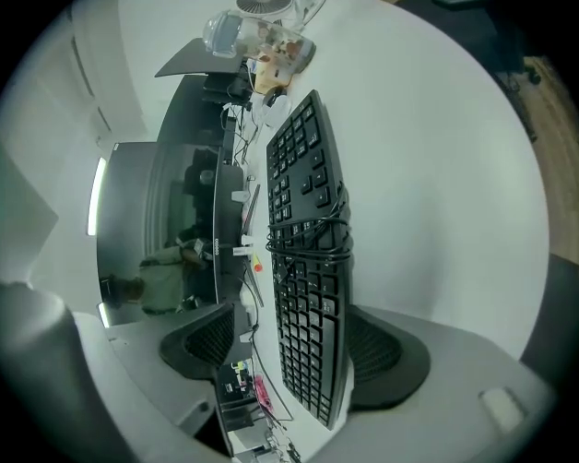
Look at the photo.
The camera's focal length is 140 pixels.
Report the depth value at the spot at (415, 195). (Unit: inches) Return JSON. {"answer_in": 2.8}
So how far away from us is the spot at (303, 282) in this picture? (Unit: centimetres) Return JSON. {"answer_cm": 14.1}
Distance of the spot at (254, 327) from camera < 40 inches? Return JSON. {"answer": true}
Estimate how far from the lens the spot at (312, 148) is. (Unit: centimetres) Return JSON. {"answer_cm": 14.0}
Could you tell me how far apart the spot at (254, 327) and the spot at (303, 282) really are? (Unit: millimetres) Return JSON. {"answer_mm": 379}
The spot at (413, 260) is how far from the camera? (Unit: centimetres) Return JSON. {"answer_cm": 7.4}
